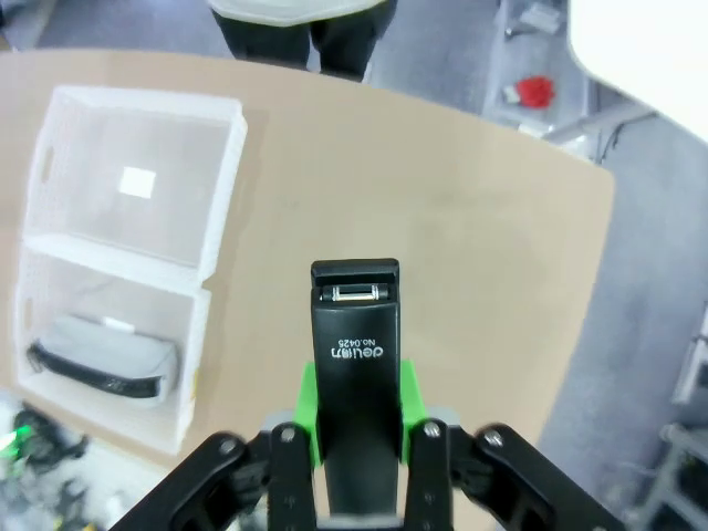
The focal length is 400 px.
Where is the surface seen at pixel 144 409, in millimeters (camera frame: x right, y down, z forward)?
(-296, 194, 488)

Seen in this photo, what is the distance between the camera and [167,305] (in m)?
0.487

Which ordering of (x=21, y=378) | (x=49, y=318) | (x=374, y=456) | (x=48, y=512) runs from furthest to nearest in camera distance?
(x=48, y=512) → (x=49, y=318) → (x=21, y=378) → (x=374, y=456)

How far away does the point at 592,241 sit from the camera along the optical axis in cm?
48.4

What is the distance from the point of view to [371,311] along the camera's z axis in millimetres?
129

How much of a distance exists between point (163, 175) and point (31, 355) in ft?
1.065

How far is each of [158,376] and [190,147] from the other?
0.288 metres

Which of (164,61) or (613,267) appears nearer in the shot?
(164,61)

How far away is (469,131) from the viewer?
46.9 centimetres

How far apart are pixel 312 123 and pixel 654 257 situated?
159.5 centimetres

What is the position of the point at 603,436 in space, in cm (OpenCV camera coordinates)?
(111.3, 73.4, 144.4)

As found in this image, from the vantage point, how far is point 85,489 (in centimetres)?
65.2

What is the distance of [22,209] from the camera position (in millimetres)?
472

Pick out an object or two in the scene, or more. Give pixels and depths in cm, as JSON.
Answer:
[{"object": "black stapler", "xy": [356, 377], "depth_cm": 13.0}, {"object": "pouch", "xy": [105, 354], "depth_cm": 45.9}]

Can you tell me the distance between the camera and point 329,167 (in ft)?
1.553

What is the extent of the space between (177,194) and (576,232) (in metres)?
0.528

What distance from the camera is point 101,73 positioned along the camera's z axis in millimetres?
455

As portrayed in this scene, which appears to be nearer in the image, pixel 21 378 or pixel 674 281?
pixel 21 378
